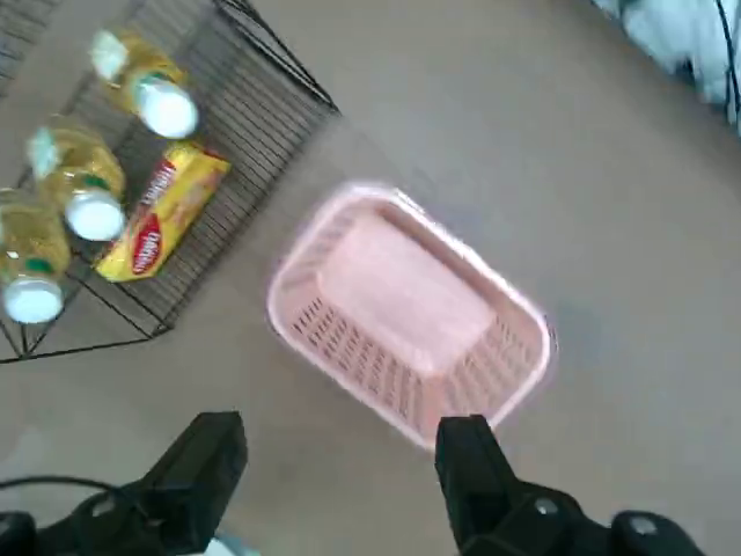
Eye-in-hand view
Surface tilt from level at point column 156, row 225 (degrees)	77
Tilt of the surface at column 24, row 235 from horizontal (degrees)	55
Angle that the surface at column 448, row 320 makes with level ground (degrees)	0
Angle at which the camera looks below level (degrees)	82
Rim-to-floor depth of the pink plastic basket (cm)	17.0
